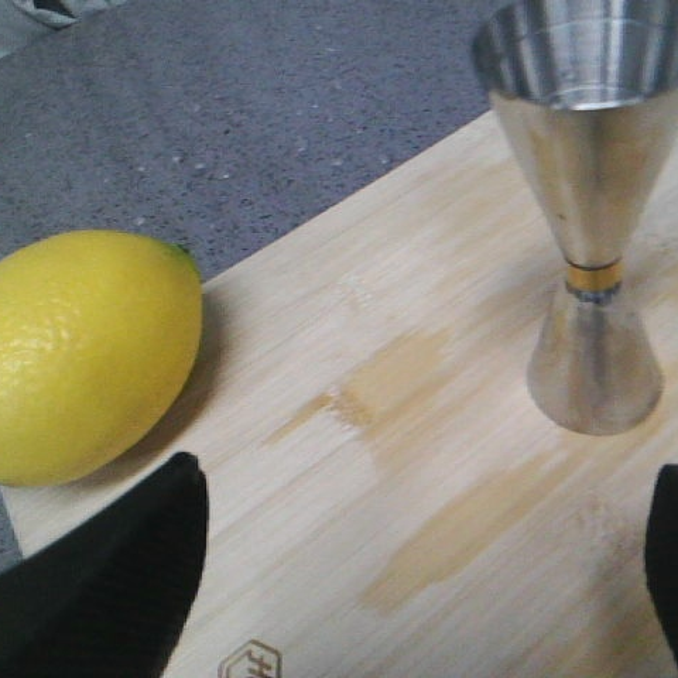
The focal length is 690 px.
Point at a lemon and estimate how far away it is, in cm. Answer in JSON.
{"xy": [91, 314], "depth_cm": 19.0}
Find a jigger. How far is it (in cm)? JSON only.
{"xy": [591, 81], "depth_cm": 15.0}
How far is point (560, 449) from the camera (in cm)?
20.7
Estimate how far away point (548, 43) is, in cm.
14.6
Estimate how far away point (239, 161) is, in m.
0.353
